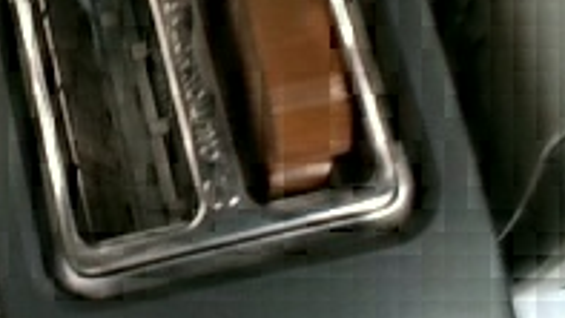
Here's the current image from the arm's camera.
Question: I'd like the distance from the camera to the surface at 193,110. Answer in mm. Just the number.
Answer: 246

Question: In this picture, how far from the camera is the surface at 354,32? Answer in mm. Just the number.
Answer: 245

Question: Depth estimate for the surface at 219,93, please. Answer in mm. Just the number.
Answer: 246

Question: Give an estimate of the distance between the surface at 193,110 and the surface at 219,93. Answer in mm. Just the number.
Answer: 9

